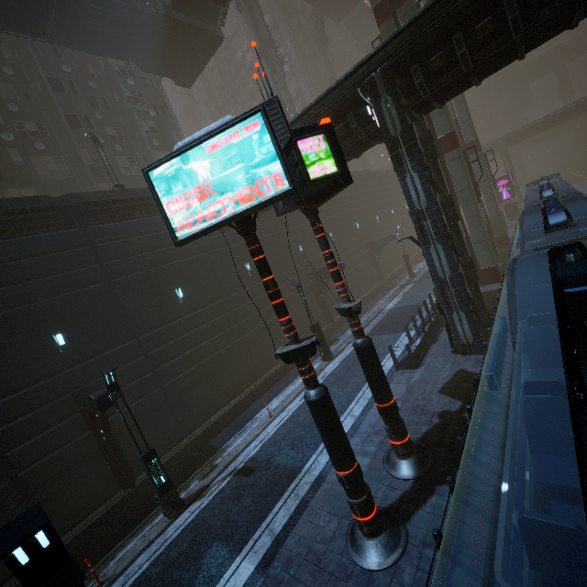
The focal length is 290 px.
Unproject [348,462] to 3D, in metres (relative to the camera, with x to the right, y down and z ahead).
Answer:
(1.19, 3.69, 6.39)

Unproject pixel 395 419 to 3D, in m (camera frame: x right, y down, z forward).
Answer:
(2.87, 3.54, 8.25)

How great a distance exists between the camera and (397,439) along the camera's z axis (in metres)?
8.29

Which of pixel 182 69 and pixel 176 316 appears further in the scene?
pixel 182 69

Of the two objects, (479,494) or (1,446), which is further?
(1,446)

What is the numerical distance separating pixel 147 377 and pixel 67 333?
13.4ft

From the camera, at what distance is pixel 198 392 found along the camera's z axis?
16922 millimetres

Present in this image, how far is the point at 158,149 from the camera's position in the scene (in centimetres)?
2902

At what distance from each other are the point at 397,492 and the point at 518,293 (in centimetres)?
603

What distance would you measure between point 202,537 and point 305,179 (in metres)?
10.6

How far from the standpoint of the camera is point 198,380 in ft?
55.5

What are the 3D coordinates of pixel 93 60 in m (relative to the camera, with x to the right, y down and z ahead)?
(-18.91, -21.93, 27.69)

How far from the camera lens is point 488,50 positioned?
29.8ft

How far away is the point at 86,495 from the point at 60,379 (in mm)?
5099

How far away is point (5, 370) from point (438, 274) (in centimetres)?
1783

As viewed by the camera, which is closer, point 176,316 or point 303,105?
point 176,316

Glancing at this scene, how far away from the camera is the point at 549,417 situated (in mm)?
3377

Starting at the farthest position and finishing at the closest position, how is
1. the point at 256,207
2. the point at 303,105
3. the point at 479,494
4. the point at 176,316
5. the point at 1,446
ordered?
the point at 303,105
the point at 176,316
the point at 1,446
the point at 479,494
the point at 256,207

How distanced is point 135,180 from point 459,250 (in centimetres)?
2872

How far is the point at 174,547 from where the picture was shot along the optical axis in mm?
8953

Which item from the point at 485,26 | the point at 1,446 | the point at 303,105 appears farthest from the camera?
the point at 303,105

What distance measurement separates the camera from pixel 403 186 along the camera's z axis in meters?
12.0

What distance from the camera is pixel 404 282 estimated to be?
30.3 m
